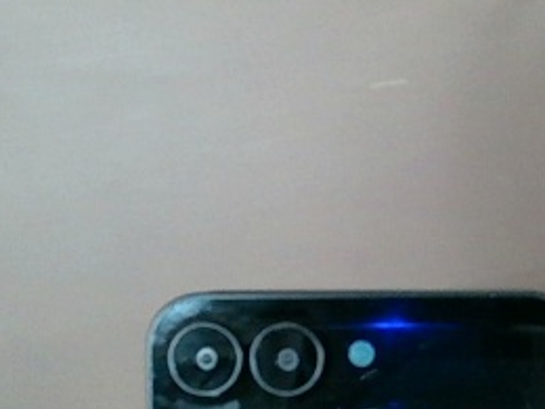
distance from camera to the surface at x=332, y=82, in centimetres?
41.3 cm.
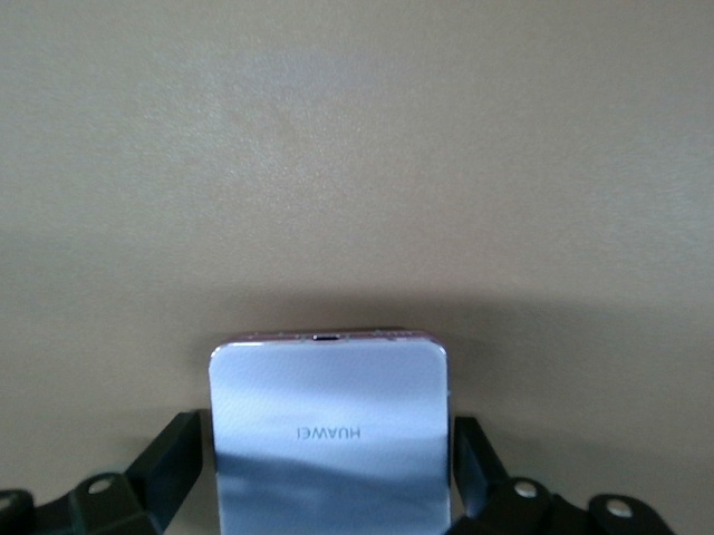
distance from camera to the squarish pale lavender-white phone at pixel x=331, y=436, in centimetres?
12.8 cm.
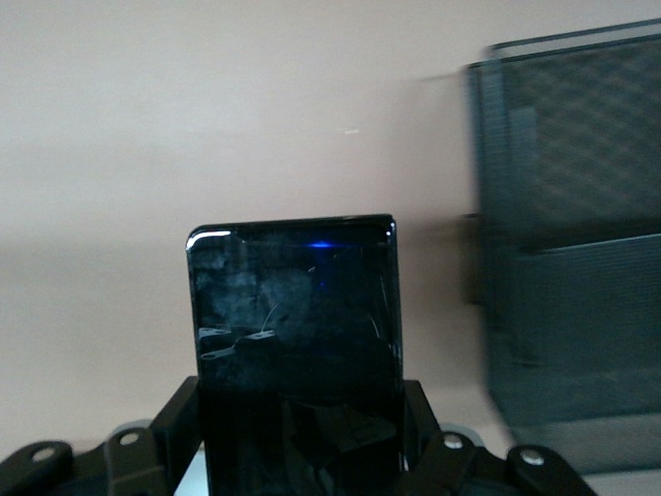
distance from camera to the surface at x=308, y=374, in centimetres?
14.8 cm.
